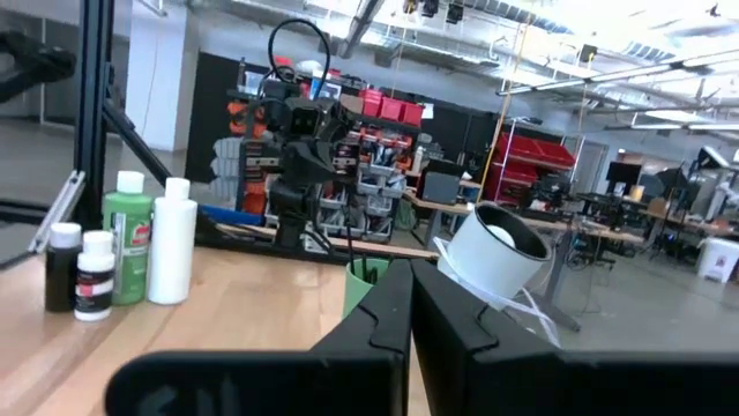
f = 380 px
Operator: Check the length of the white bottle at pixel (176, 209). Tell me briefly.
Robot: It's 16.5 cm long.
